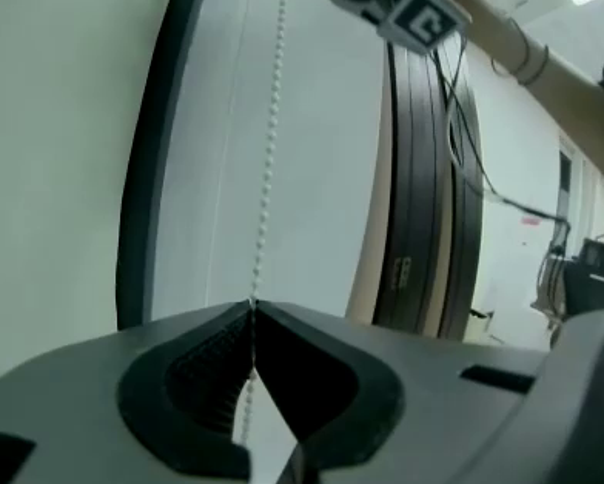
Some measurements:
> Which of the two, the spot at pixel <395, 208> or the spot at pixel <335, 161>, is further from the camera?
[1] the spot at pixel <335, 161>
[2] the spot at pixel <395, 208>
2
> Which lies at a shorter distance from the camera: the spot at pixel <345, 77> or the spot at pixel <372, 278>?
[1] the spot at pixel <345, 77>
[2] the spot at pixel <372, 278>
1
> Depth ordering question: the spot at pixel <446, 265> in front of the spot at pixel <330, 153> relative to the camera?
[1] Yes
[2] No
2
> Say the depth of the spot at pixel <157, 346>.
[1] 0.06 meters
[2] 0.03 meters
1
